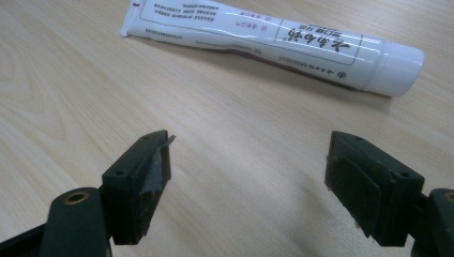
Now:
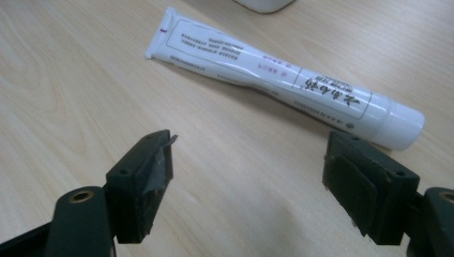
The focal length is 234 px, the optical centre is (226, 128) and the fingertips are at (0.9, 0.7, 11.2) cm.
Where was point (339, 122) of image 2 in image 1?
[330, 72]
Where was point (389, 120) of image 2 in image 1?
[384, 62]
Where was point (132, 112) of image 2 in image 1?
[111, 92]
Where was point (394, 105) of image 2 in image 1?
[389, 44]
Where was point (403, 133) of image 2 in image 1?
[400, 75]
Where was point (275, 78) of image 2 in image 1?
[255, 34]
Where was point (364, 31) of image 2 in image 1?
out of view
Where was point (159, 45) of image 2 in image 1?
[133, 20]
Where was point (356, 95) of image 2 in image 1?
[344, 40]
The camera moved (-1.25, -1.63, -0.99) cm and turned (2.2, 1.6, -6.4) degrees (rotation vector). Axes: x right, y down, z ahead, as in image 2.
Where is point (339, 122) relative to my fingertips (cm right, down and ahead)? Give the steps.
Match in image 1: (330, 72)
Lens distortion: small
Without the rotation = (330, 72) rotated by (-2.2, -1.6, 6.4) degrees = (327, 93)
Parallax in y = 93 - 122 = -29 px
Pixels from centre = 93 - 128 = -35 px
Depth = (focal length * move down - pixels from centre * move ahead) / parallax = (234 * (-1.63) - (-35) * (-0.99)) / (-29) = (-381.42 - 34.65) / (-29) = -416.07 / (-29) = 14.3 cm
Right of the camera = (x - centre x) * depth / focal length = (339 - 226) * 14.3 / 234 = 6.9 cm
Down from the camera = (y - centre y) * depth / focal length = (122 - 128) * 14.3 / 234 = -0.4 cm
From the fingertips = (right, down, depth) - fingertips = (6.9, -0.4, 14.3) - (0.9, 0.7, 11.2) = (6.0, -1.1, 3.1) cm
Is that point where the fingertips would close? no
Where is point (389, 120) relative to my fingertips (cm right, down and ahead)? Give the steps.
Match in image 1: (384, 62)
Lens distortion: small
Without the rotation = (384, 62) rotated by (-2.2, -1.6, 6.4) degrees = (379, 90)
Parallax in y = 90 - 120 = -30 px
Pixels from centre = 90 - 128 = -38 px
Depth = (focal length * move down - pixels from centre * move ahead) / parallax = (234 * (-1.63) - (-38) * (-0.99)) / (-30) = (-381.42 - 37.62) / (-30) = -419.04 / (-30) = 14.0 cm
Right of the camera = (x - centre x) * depth / focal length = (389 - 226) * 14.0 / 234 = 9.8 cm
Down from the camera = (y - centre y) * depth / focal length = (120 - 128) * 14.0 / 234 = -0.5 cm
From the fingertips = (right, down, depth) - fingertips = (9.8, -0.5, 14.0) - (0.9, 0.7, 11.2) = (8.9, -1.2, 2.8) cm
Is that point where the fingertips would close? no
